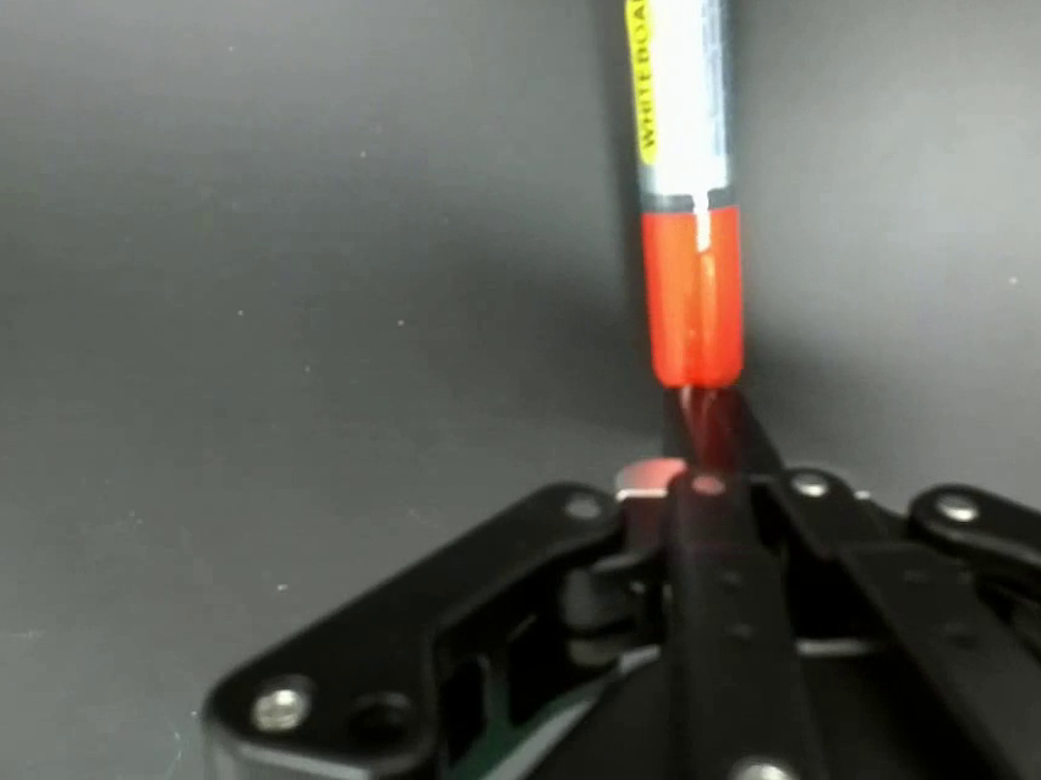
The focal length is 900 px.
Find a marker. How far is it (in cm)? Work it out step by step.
Location: (700, 209)
Endpoints: (637, 145), (727, 140)
Size in the image = √((727 - 637)² + (145 - 140)²) = 90 px
True size ≈ 1.5 cm
Depth = focal length · true size / size in the image = 900 · 1.5 / 90 = 15.0 cm
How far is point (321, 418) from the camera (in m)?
0.197
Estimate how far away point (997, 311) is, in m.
0.183
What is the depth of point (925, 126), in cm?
17.3
